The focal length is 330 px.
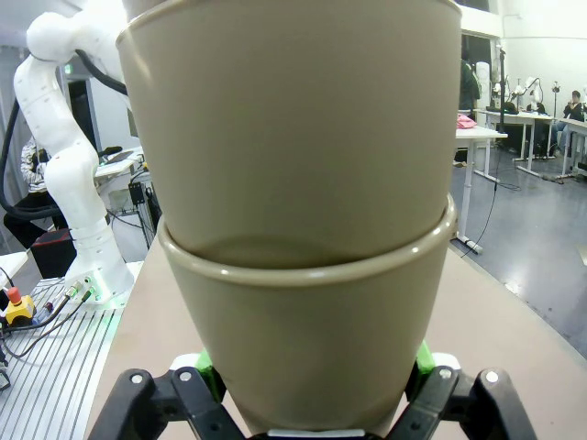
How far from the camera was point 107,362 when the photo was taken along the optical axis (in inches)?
15.54

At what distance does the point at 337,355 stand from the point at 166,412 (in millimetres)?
59

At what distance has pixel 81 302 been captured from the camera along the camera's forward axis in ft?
2.345

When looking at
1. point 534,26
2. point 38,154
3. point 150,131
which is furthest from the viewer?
point 534,26

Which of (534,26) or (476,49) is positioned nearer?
(534,26)

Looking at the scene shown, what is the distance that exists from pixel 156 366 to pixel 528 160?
194.96 inches

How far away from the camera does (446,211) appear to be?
0.079 metres

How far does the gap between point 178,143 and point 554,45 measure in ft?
17.858

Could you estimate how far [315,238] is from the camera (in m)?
0.064

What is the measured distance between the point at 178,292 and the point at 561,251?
268.3 cm

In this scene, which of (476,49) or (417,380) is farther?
(476,49)

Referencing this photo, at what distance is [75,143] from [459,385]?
0.823 meters

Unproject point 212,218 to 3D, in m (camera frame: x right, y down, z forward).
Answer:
(-0.016, -0.002, 0.066)

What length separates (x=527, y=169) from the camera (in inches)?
147.51

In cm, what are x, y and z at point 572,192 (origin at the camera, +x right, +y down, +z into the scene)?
(333.4, -42.7, 295.6)

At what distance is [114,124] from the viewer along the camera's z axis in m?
3.912

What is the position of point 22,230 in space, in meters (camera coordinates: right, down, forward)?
(-2.572, 0.017, 2.426)

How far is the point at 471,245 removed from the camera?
7.115ft

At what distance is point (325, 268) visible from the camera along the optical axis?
0.067 metres

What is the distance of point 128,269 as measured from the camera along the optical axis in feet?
2.746

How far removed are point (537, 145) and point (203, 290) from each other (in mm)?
5457

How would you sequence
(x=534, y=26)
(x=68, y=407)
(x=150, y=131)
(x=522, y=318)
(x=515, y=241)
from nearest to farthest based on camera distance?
(x=150, y=131), (x=522, y=318), (x=68, y=407), (x=515, y=241), (x=534, y=26)

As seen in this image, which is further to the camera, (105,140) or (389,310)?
(105,140)
